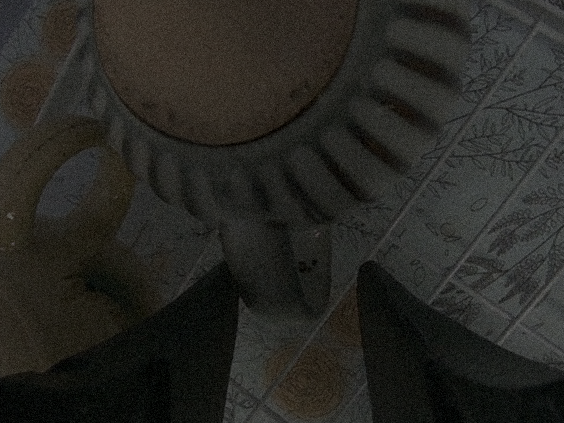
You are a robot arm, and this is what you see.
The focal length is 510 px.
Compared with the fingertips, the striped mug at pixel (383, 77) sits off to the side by 17 mm to the right.
